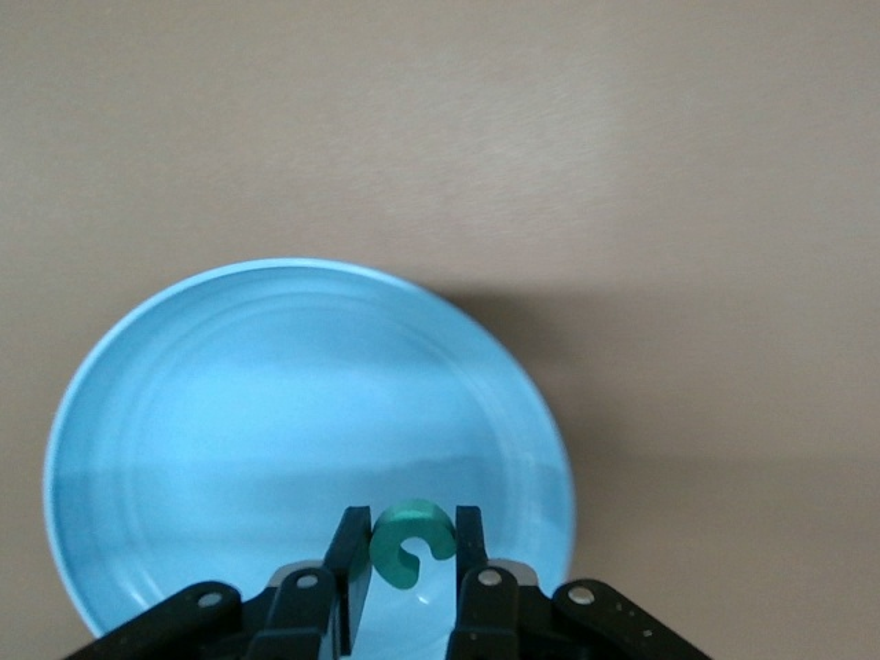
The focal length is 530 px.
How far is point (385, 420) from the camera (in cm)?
21.0
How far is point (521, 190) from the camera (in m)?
0.199
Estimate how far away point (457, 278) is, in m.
0.205
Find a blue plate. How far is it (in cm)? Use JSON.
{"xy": [277, 392], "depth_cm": 20.9}
